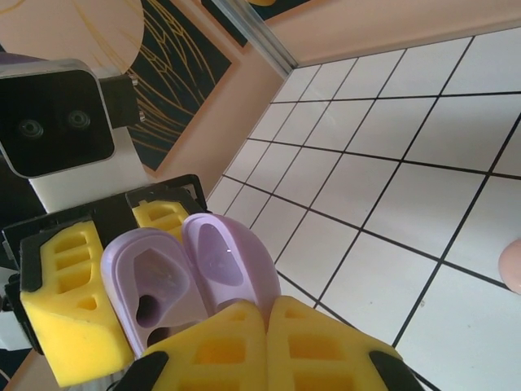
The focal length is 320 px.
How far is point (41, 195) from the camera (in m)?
0.15
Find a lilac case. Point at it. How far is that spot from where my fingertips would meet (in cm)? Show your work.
Where the fingertips would meet: pixel (267, 317), depth ≈ 9.3 cm
Lilac case: pixel (165, 285), depth ≈ 9.4 cm
Ahead = object depth − fingertip depth = 9.4 − 9.3 = 0.1 cm
Right of the fingertips ≈ -3.0 cm
Down from the fingertips ≈ -0.9 cm
Total distance = √(ahead² + right² + down²) = √(0.1² + (-3.0)² + (-0.9)²) = 3.1 cm
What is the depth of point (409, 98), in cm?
44.1
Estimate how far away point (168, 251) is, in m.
0.09
